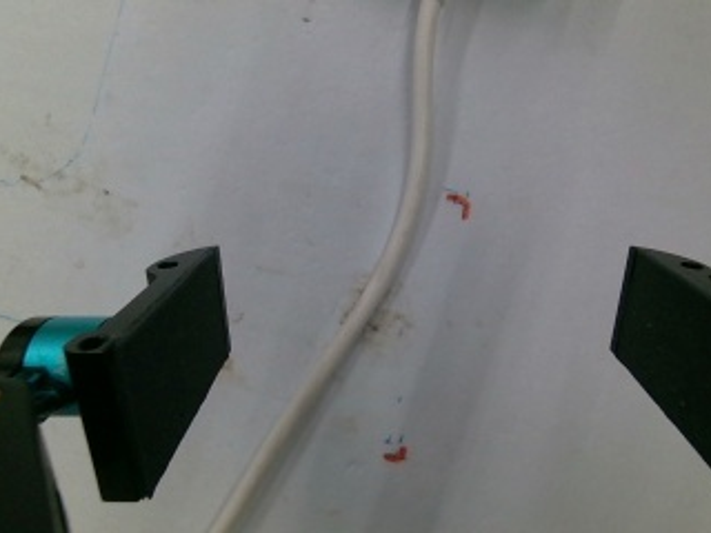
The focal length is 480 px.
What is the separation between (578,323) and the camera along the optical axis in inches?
6.76

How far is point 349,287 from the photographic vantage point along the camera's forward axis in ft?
0.602

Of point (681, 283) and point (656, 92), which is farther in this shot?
point (656, 92)

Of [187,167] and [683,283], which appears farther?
[187,167]

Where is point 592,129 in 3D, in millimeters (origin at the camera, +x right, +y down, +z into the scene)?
(87, -50, 172)

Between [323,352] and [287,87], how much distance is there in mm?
103

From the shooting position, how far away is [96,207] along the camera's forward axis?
0.198 meters

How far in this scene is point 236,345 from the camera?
7.45 inches

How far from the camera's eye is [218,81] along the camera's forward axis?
192 millimetres

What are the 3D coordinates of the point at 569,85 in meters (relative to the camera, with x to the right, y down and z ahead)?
(0.079, -0.067, 0.173)

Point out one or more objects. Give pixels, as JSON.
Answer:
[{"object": "cord", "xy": [396, 254]}]

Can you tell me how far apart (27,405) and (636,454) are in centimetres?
18.4

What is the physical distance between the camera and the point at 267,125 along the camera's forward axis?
0.189 m

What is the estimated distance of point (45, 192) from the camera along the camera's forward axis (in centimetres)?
20.1

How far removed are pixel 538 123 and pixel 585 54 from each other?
0.100 feet

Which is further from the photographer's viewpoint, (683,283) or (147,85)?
(147,85)

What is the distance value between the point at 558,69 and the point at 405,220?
0.261 feet

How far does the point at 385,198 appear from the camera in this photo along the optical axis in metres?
0.182
